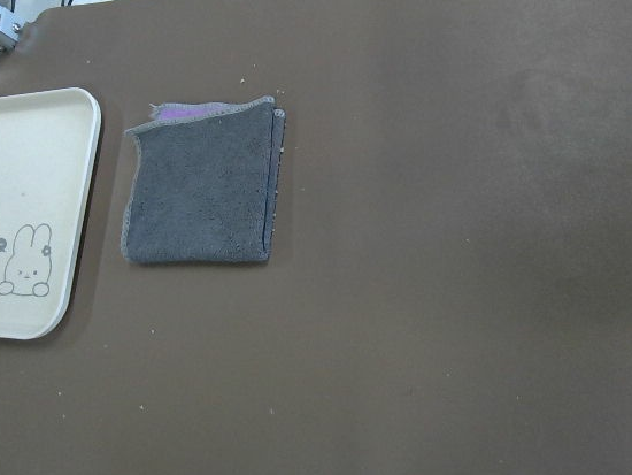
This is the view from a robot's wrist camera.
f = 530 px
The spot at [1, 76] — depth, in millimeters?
About 545 millimeters from the camera.

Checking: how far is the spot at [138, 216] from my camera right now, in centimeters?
It's about 42.1 centimeters away.

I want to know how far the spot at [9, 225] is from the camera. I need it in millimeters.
Maybe 486 millimeters.

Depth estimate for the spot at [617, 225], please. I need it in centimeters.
About 30.4 centimeters.

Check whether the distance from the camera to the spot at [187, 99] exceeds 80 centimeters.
No.

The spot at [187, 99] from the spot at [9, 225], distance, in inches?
Around 7.9 inches, point to point.

